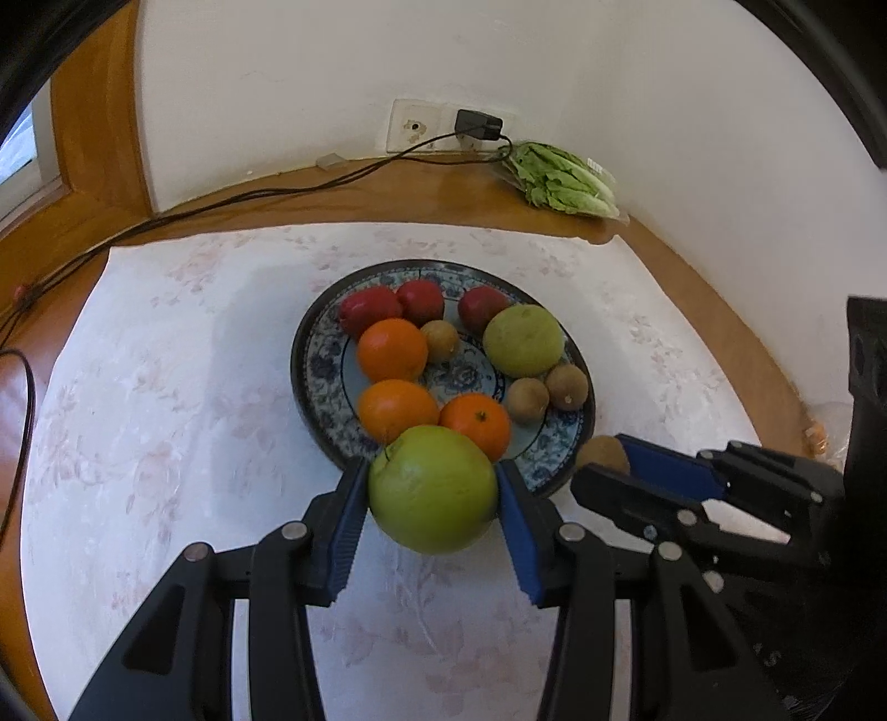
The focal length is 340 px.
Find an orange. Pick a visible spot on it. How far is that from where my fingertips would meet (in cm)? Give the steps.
Where the fingertips would meet: at (428, 469), depth ≈ 13.1 cm
Orange: at (392, 349), depth ≈ 16.2 cm
Forward = object depth - fingertip depth = 16.2 - 13.1 = 3.1 cm
Right of the fingertips ≈ -1.7 cm
Down from the fingertips ≈ -5.0 cm
Straight-line distance = √(forward² + right² + down²) = √(3.1² + (-1.7)² + (-5.0)²) = 6.1 cm
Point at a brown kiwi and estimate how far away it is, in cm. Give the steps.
Location: (528, 394)
Edge pixels: (526, 377), (526, 424)
Span in the image = 424 - 377 = 47 px
Real span ≈ 2.5 cm
Depth = focal length × real span / span in the image = 340 × 2.5 / 47 = 18.1 cm
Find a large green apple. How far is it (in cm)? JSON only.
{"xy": [432, 481], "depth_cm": 9.6}
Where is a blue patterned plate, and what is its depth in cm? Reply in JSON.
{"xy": [327, 379], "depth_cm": 17.3}
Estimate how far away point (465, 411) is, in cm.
15.1
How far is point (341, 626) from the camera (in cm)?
11.3
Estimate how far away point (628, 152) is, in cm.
48.2
